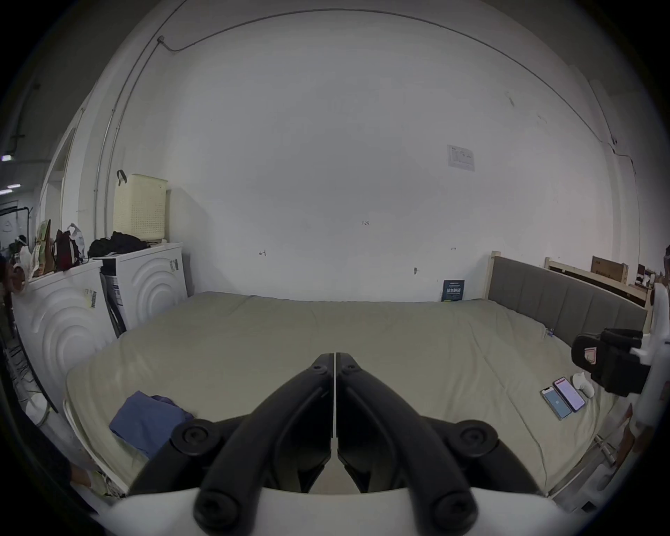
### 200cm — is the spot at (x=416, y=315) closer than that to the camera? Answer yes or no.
Yes

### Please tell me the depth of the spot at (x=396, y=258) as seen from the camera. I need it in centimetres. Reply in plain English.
It's 119.7cm away.

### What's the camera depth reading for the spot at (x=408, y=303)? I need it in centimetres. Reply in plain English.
Maybe 112.4cm.

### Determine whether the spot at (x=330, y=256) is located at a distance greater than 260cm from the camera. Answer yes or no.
No

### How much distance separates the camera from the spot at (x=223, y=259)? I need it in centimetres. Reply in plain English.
I'd estimate 123.4cm.

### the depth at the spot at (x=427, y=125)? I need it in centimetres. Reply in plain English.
Somewhere near 100.2cm.

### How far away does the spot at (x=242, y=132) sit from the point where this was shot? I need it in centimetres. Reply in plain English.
The spot at (x=242, y=132) sits about 104.6cm away.

